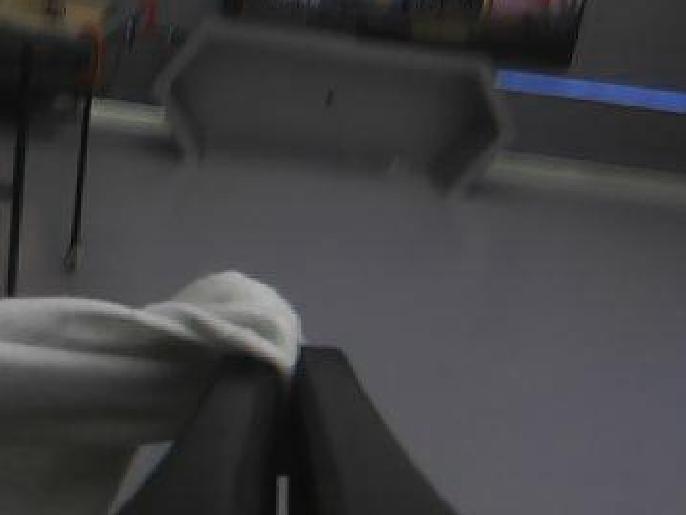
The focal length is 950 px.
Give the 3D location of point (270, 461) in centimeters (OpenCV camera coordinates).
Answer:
(-0.7, 2.0, 9.6)

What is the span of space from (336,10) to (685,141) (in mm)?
1487

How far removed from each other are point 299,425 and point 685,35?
4.006 meters

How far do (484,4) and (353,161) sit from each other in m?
0.799

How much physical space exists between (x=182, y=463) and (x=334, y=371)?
1.03 inches

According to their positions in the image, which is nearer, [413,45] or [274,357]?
[274,357]

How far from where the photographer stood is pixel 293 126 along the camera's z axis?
382.3 centimetres

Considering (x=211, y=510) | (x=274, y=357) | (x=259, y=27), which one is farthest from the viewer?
(x=259, y=27)

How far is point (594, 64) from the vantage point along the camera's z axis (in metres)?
3.793

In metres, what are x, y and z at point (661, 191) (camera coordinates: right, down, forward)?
(1.280, -0.271, 3.952)

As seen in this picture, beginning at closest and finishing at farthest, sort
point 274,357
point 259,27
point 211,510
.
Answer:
point 211,510
point 274,357
point 259,27

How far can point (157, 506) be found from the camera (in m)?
0.083

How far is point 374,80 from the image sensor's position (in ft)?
12.378

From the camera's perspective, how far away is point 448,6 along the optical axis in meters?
3.665

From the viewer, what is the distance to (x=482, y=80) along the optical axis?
3.751 metres

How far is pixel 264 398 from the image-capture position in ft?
0.338

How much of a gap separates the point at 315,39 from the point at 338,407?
12.129 ft

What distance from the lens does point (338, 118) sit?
3.817m

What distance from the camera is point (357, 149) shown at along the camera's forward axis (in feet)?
12.643

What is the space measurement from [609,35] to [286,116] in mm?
1309

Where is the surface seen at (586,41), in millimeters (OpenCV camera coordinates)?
(957, -851, 3770)

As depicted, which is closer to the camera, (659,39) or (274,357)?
(274,357)
